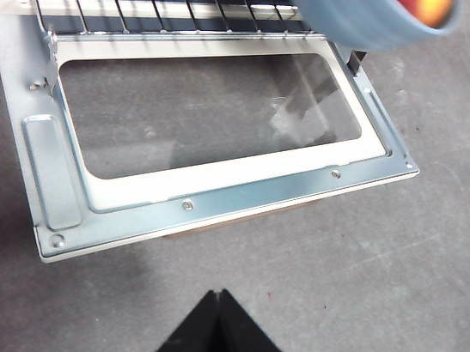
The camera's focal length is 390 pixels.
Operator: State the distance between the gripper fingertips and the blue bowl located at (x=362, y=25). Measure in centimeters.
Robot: 19.4
